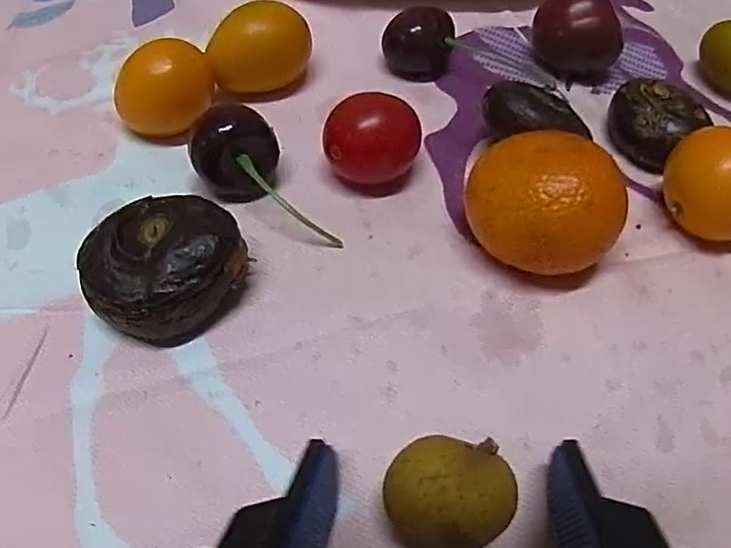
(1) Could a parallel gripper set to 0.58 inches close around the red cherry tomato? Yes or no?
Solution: No
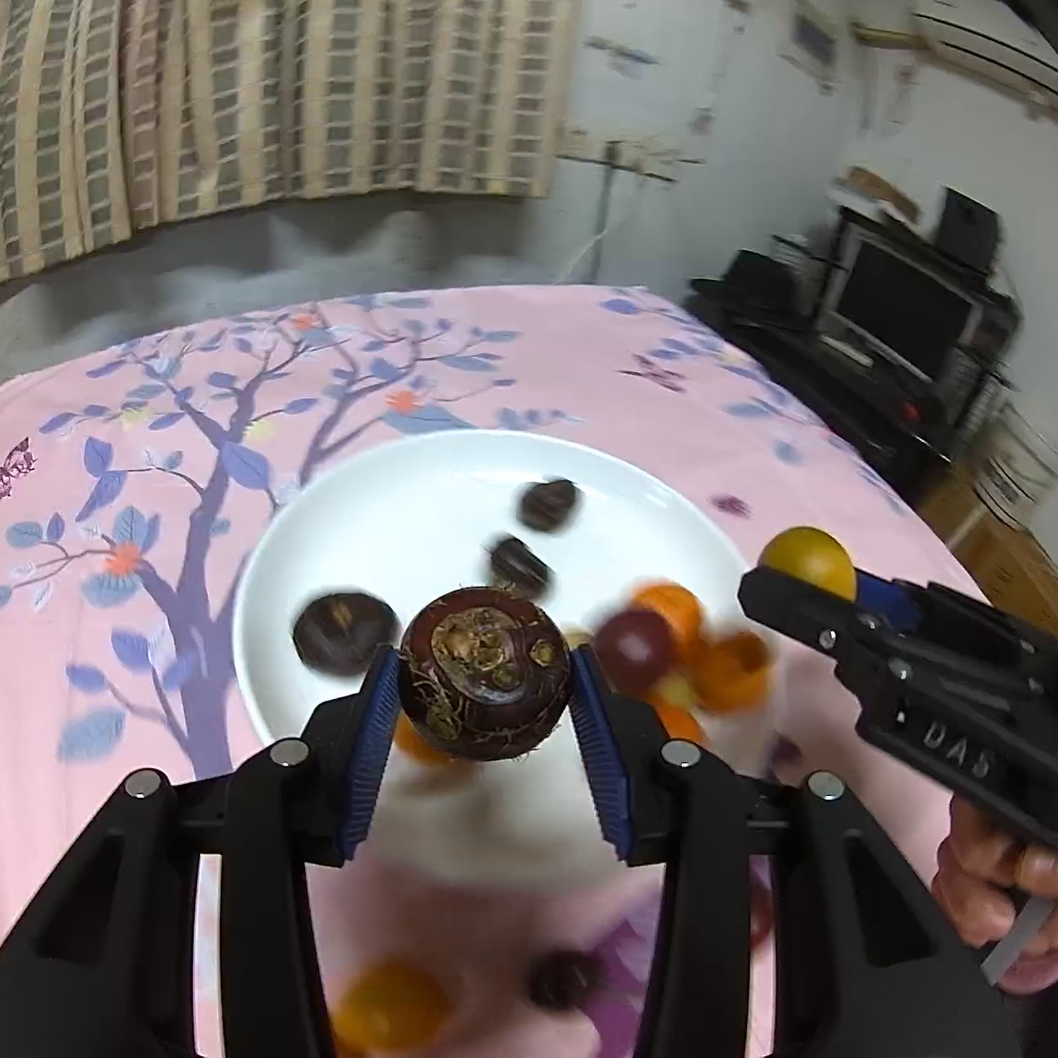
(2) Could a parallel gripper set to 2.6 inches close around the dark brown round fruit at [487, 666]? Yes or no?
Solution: Yes
